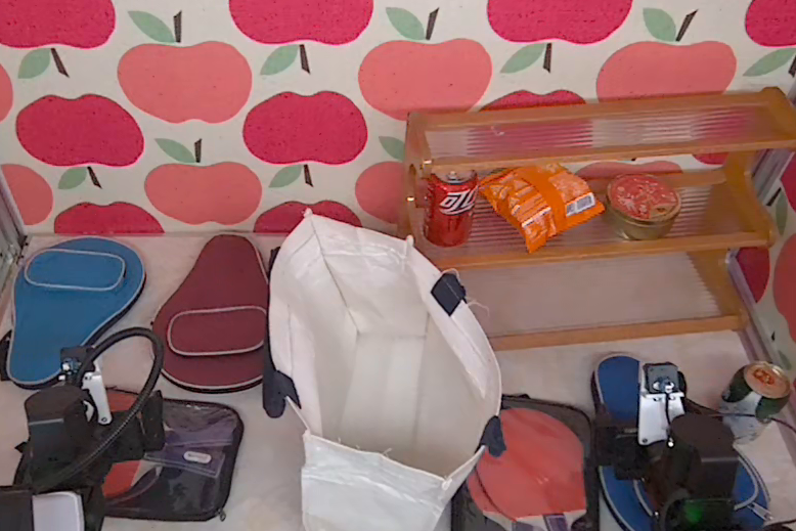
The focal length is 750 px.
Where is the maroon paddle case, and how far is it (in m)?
(214, 317), 1.067 m
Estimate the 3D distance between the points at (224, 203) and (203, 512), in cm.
52.9
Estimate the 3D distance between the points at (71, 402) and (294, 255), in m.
0.309
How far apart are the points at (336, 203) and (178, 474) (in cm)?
51.5
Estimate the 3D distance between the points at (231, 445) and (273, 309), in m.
0.219
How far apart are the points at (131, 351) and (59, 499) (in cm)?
44.3
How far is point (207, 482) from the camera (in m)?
0.919
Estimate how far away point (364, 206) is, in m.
1.236
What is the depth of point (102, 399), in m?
0.857
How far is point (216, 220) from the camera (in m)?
1.246
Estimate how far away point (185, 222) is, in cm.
125.6
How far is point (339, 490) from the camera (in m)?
0.779
